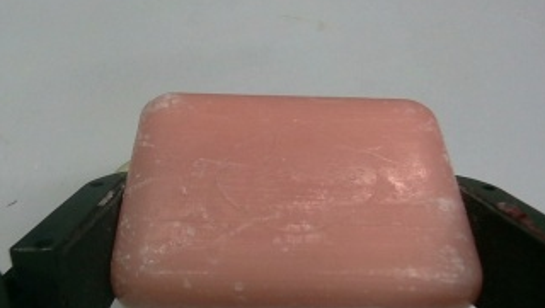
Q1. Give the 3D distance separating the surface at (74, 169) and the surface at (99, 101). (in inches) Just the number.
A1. 1.7

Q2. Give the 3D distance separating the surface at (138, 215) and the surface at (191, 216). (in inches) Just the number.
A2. 0.4

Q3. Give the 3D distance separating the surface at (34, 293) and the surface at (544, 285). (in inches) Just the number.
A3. 3.5

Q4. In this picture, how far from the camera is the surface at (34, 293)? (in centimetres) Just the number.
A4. 6.0

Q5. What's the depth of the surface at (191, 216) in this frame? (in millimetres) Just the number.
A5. 73

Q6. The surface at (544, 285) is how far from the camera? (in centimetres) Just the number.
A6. 6.8

